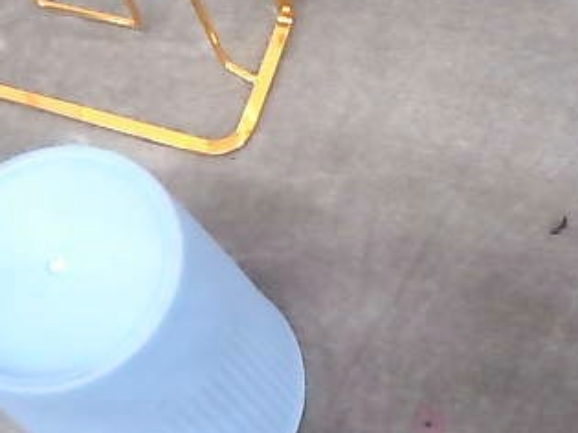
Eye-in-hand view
- which is nearer, the point at (164, 428) or the point at (283, 22)
- The point at (164, 428).
- Camera-to-point at (492, 72) range?
- ~30.4 centimeters.
- I want to know how far the point at (369, 138) is from the point at (402, 55).
- ~3.6 centimeters.
- Compute the depth of the point at (463, 105) in camera coordinates.
- ~30.0 centimeters.
- what depth is the point at (369, 138) at
- ~29.9 centimeters.
- The point at (402, 55) is how far from the camera?
- ~31.2 centimeters.
- Distance of the point at (164, 428) relative to the point at (492, 72)?
- ~18.2 centimeters.
